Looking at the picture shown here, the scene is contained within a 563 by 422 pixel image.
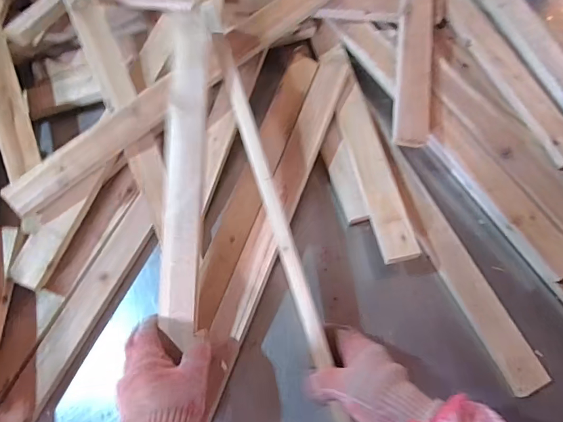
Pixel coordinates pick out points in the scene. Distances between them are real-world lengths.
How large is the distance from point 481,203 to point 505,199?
1.30 inches

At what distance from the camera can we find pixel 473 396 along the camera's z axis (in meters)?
0.464

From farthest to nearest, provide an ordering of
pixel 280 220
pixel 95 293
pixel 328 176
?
pixel 328 176 → pixel 95 293 → pixel 280 220

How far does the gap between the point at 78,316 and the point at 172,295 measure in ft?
0.492

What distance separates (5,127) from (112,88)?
0.471ft

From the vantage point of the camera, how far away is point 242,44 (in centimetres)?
55.0

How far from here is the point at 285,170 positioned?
0.537 m

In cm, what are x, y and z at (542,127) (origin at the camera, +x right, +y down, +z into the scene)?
(33.6, -10.6, 53.6)

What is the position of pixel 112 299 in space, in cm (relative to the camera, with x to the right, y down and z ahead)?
(-21.1, 11.2, 51.0)

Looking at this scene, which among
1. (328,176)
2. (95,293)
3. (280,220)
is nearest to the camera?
(280,220)

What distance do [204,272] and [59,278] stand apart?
0.597 feet

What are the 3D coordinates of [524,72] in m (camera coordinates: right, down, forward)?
(0.331, -0.187, 0.572)

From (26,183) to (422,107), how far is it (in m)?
0.483

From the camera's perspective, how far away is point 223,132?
0.564 meters

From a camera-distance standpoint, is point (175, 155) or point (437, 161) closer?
point (175, 155)

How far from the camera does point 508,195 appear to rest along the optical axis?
0.513m

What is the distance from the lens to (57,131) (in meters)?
0.609

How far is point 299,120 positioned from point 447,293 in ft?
0.969

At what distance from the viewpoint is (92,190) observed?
0.523m

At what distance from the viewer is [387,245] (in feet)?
1.575

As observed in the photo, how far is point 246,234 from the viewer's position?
1.679ft

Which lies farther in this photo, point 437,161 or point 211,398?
point 437,161

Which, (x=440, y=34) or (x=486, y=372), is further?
(x=440, y=34)
